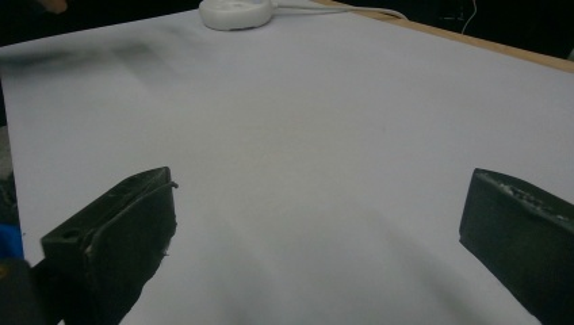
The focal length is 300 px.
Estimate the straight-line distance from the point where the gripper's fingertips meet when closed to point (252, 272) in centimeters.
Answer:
7.7

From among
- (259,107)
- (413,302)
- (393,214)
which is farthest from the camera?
(259,107)

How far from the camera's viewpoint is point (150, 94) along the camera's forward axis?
1.021 feet

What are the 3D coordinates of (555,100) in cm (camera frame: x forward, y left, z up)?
(28.1, -25.8, 5.9)

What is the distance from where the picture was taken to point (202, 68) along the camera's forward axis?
0.355m

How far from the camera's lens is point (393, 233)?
176 mm

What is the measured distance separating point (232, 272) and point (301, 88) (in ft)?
0.690

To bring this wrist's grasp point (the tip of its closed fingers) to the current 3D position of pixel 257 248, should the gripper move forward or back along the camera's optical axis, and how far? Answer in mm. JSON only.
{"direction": "forward", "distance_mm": 59}

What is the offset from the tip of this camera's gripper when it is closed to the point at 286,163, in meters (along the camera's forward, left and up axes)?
(0.114, 0.009, 0.006)

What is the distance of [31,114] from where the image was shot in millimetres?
288

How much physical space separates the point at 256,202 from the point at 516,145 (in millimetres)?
212

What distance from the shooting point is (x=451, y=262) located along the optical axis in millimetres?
161

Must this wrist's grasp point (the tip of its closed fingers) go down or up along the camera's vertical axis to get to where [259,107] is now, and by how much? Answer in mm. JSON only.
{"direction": "up", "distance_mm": 59}

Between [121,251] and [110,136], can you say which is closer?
[121,251]

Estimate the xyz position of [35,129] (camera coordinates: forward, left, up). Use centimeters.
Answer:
(26.9, 23.1, 3.0)

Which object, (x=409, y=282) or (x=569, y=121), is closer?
(x=409, y=282)

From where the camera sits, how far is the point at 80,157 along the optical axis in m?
0.237

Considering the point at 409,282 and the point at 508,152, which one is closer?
the point at 409,282

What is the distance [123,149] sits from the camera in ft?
0.797

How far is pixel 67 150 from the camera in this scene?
0.243 m

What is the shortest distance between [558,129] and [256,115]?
261 millimetres

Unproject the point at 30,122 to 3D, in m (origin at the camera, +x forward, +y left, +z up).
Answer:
(0.277, 0.243, 0.038)

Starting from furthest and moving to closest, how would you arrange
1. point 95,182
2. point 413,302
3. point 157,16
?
point 157,16
point 95,182
point 413,302

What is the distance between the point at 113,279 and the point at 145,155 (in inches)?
7.60

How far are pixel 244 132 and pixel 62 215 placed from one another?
0.142m

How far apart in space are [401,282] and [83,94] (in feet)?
1.150

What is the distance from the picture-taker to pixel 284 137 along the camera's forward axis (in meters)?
0.249
